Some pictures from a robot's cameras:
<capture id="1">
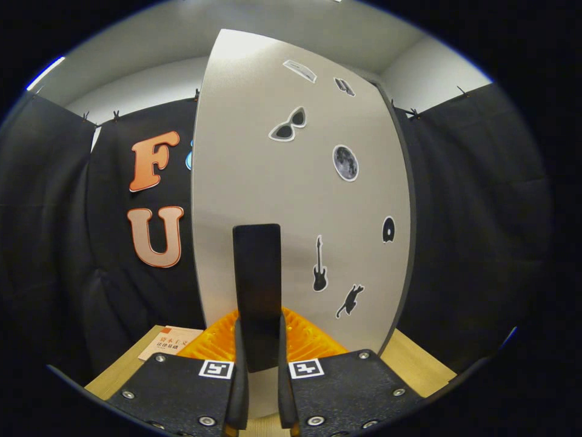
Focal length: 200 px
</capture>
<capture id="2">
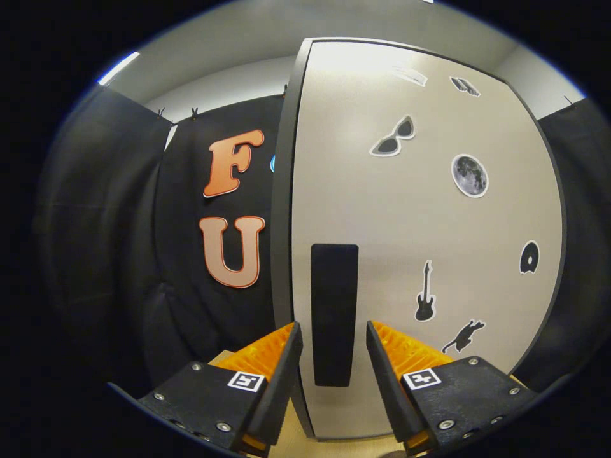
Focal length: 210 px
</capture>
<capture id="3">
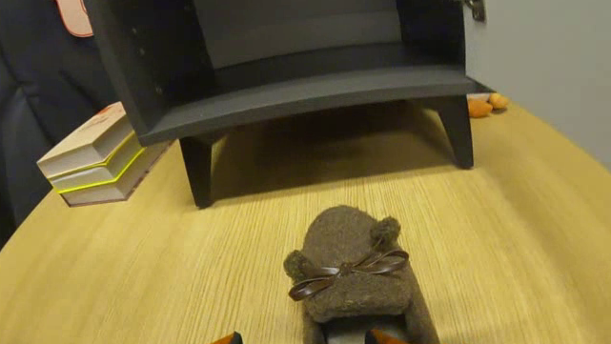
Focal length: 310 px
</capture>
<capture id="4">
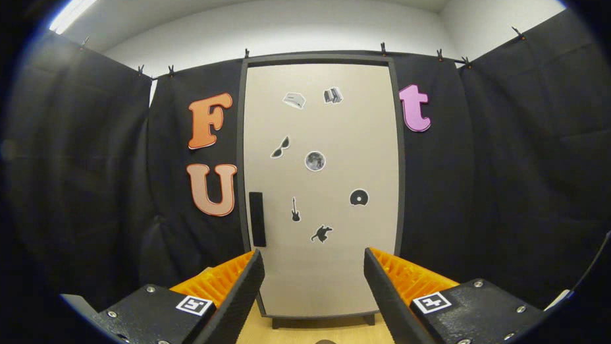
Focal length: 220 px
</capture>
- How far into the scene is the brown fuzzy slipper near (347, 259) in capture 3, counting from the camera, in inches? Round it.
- Roughly 7 inches
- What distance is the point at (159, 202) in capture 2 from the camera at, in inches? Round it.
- Roughly 31 inches
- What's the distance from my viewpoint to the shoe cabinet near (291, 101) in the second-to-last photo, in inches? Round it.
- Roughly 10 inches
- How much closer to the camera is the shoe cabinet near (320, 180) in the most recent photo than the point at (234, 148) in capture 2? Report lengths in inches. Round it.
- 13 inches
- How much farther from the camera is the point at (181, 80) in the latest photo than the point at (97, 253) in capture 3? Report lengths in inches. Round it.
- 27 inches
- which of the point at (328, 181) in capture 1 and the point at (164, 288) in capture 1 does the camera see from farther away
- The point at (164, 288) in capture 1
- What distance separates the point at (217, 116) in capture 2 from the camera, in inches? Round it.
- Roughly 32 inches
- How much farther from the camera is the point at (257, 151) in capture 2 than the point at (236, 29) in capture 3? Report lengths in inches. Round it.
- 11 inches
